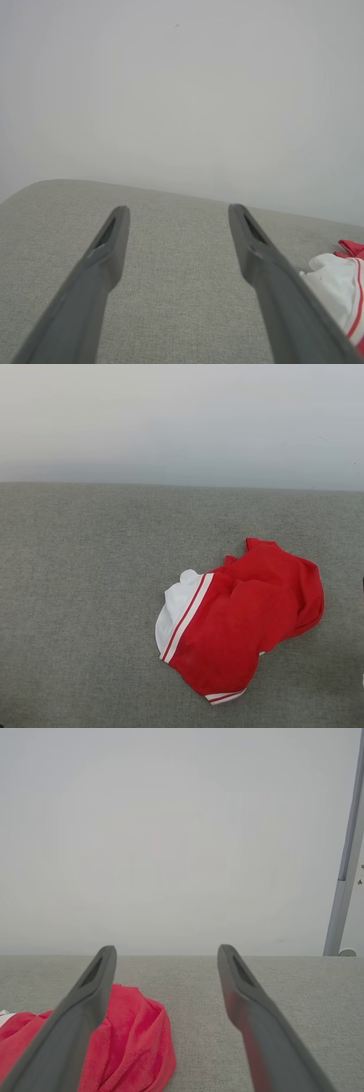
(1) Distance from camera: which is greater, the point at column 169, row 972 or the garment near column 131, row 1041?
A) the garment near column 131, row 1041
B) the point at column 169, row 972
Solution: B
(2) Distance from camera: which is greater, the point at column 177, row 805 or the point at column 52, row 972?
A) the point at column 52, row 972
B) the point at column 177, row 805
Solution: B
(3) Distance from camera: which is greater, the point at column 234, row 775 or the point at column 5, row 897?
A) the point at column 234, row 775
B) the point at column 5, row 897
Solution: B
(4) I'm wondering how far the point at column 177, row 805 is from the garment near column 131, row 1041.
A) 47.9 centimeters
B) 84.0 centimeters
C) 147.4 centimeters
D) 258.6 centimeters
Solution: A
(5) What's the camera depth reading for the point at column 299, row 806?
A) 30.4 centimeters
B) 53.6 centimeters
Solution: B
(6) For this image, determine the depth of the point at column 305, row 828.
A) 54.7 centimeters
B) 27.9 centimeters
C) 14.2 centimeters
Solution: A
